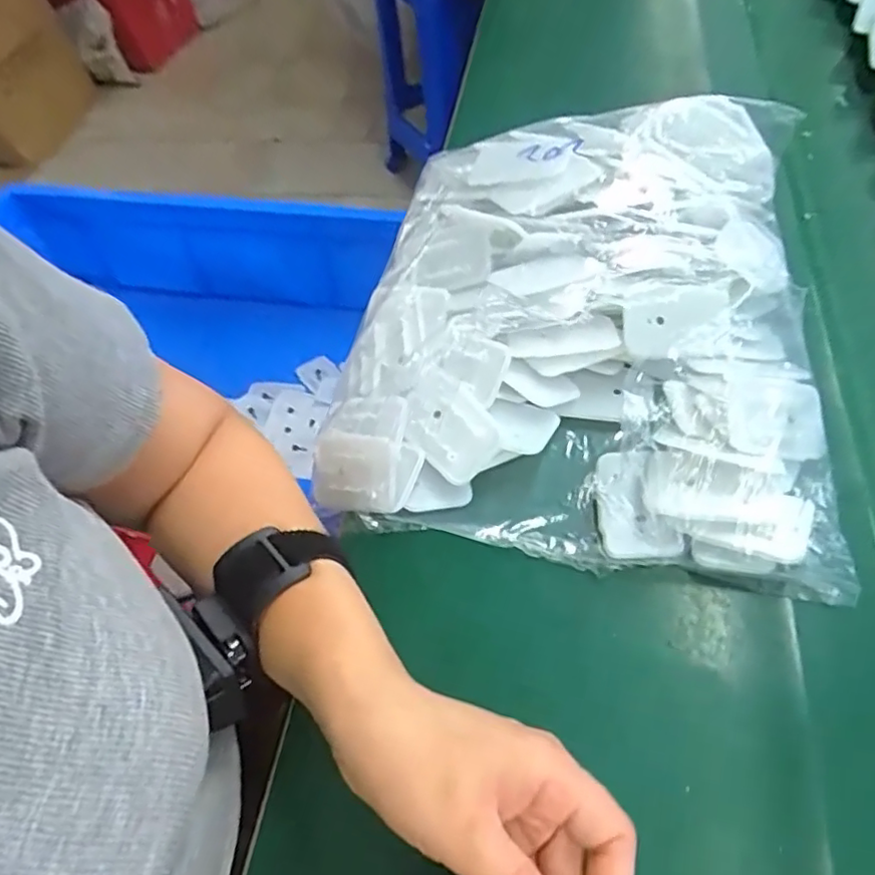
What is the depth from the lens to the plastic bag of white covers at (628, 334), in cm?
37.6
